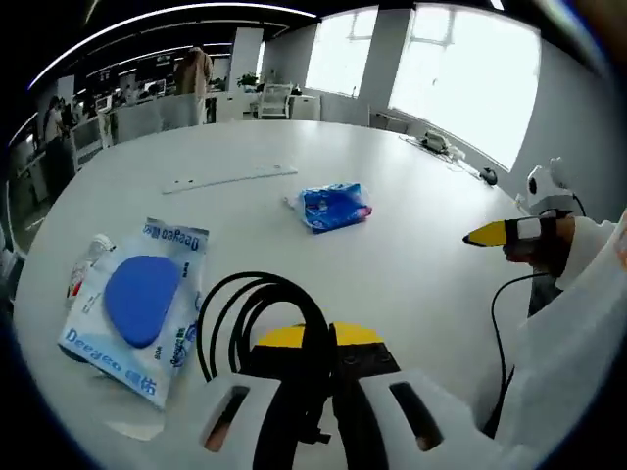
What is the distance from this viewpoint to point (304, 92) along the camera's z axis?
369.9cm

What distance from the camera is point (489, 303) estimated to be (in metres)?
0.250

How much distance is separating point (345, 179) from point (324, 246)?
237 millimetres

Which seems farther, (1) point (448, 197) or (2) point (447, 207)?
(1) point (448, 197)

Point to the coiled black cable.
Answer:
(258, 305)

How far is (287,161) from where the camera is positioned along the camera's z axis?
1.626 feet

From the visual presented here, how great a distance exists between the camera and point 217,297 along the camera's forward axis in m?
0.194

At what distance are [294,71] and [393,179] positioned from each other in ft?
16.279

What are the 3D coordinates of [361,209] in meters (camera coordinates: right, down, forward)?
(0.073, -0.042, 0.359)

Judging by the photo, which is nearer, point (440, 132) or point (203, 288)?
point (203, 288)

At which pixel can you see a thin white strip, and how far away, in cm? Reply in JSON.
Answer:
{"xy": [229, 176], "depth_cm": 38.7}

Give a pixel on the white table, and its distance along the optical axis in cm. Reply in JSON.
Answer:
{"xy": [410, 245], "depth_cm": 32.7}

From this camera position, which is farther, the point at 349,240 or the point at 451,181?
the point at 451,181

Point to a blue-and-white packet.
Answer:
(141, 298)

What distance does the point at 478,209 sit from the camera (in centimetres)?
57.4

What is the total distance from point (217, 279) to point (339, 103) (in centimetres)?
144.5

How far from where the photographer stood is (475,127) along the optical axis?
4.915 feet

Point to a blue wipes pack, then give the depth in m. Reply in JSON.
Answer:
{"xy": [333, 207], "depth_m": 0.351}

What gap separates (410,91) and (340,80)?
1.441 m

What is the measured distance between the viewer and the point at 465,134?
162.9 cm

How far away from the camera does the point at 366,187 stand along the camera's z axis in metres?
0.464

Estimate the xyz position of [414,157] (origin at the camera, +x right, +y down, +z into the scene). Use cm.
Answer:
(44.9, -35.6, 85.5)
